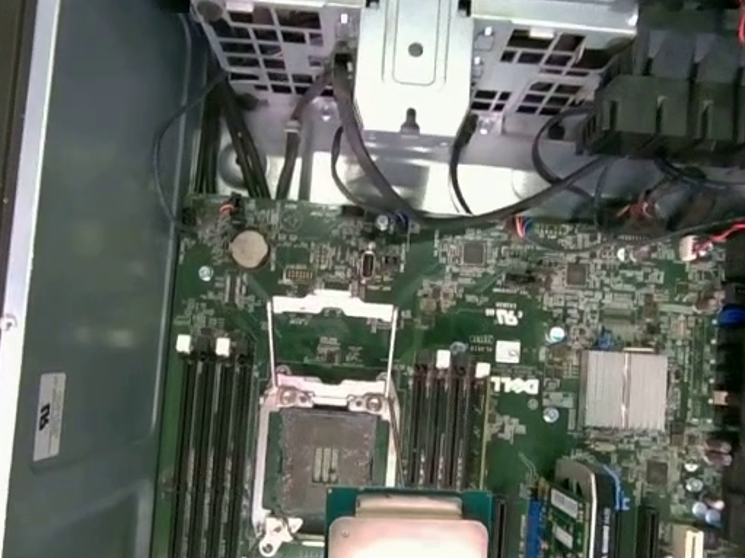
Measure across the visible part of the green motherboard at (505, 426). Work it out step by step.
Actual size ≈ 29.8 cm
Edges: (165, 404), (706, 439)
Size in the image = √((706 - 165)² + (439 - 404)²) = 542 px
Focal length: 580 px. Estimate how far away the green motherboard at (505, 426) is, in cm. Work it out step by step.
Distance from the camera = focal length × actual size / size in the image = 580 × 29.8 / 542 = 31.9 cm
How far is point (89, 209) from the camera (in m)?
0.220
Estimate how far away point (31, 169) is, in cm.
16.7
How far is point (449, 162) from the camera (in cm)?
33.7
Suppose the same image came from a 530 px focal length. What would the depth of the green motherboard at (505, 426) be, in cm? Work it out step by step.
Distance from the camera = focal length × actual size / size in the image = 530 × 29.8 / 542 = 29.1 cm
